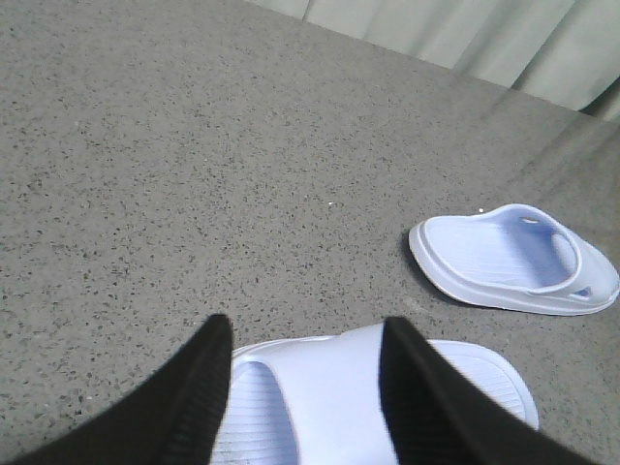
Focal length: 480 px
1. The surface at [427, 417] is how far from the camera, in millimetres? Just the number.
82
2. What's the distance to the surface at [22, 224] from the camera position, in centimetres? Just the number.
27.7
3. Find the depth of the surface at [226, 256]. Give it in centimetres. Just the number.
32.5
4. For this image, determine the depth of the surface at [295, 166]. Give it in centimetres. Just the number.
42.1
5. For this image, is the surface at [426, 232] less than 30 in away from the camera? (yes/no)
Yes
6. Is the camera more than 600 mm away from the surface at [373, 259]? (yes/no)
No
